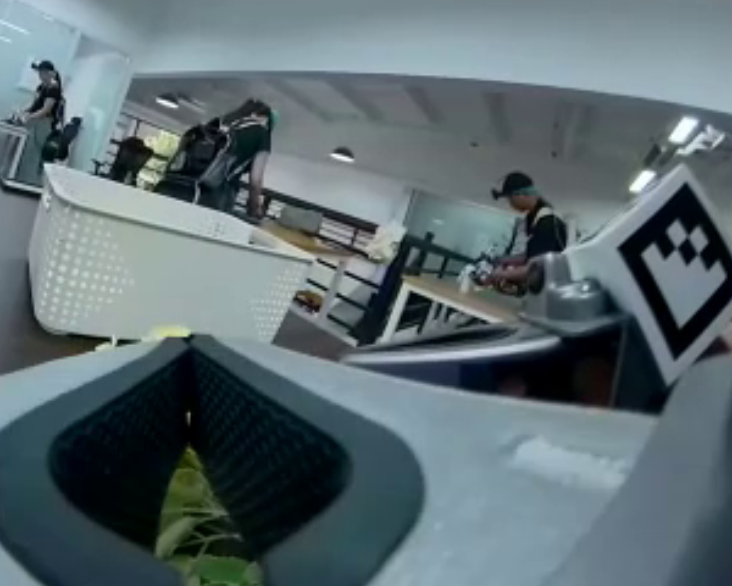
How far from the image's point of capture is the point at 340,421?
8.2 cm

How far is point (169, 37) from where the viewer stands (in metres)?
3.528

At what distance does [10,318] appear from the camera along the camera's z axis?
0.267 metres

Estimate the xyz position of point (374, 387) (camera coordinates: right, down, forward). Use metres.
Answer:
(0.003, 0.023, 0.102)

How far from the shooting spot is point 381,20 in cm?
265.1

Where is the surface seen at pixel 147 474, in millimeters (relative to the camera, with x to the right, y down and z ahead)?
(-51, 52, 89)

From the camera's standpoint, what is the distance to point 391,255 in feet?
8.805

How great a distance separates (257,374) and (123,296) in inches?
12.42

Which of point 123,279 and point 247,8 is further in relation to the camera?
point 247,8

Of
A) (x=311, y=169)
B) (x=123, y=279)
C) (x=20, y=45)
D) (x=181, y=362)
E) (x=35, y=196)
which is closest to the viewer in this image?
(x=181, y=362)

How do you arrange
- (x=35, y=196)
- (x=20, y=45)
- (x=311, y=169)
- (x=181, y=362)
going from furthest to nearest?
(x=311, y=169) → (x=20, y=45) → (x=35, y=196) → (x=181, y=362)

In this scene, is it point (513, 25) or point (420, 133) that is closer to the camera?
point (513, 25)

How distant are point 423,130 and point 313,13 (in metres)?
2.129

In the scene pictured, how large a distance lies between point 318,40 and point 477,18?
1.384 metres

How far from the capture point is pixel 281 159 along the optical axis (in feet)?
17.130

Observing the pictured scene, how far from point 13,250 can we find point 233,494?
1.795ft

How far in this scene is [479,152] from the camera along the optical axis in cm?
439.8

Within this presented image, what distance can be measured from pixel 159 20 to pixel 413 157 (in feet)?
13.145

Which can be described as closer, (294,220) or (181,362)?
(181,362)

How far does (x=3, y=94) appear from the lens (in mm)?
2434

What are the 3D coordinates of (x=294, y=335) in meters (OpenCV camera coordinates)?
(-0.115, 0.073, 0.644)

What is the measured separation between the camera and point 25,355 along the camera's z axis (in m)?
0.246

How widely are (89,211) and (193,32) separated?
15.258ft
